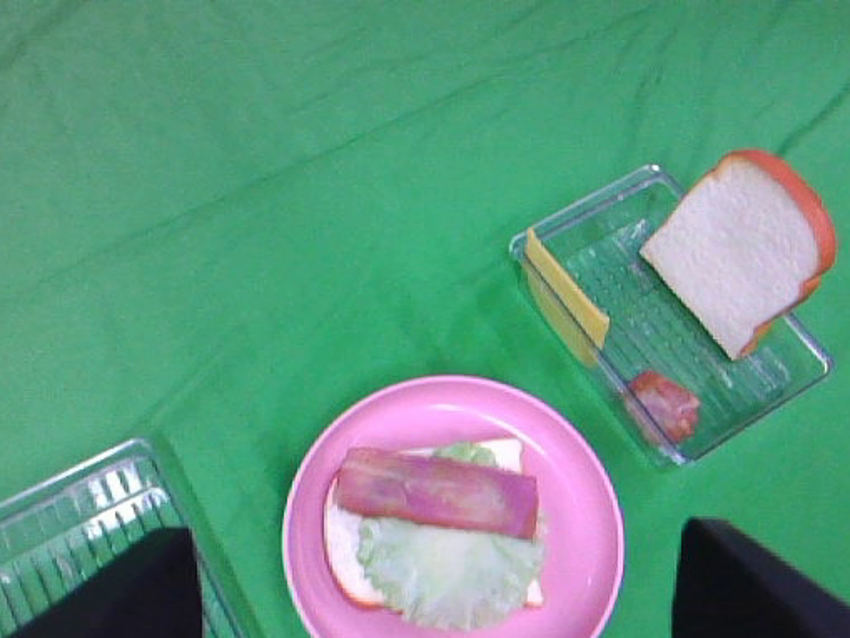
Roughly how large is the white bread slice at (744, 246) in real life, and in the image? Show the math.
Actual size: about 10.2 cm
Edge pixels: (691, 191), (799, 302)
Size in the image = sqrt((799 - 691)^2 + (302 - 191)^2) = 155 px
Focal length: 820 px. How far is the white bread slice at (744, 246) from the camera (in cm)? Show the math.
Depth = focal length * actual size / size in the image = 820 * 10.2 / 155 = 54.0 cm
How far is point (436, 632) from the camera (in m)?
0.509
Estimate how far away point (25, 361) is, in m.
0.568
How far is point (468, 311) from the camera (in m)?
0.604
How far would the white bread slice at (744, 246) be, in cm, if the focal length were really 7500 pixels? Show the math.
Depth = focal length * actual size / size in the image = 7500 * 10.2 / 155 = 493.5 cm
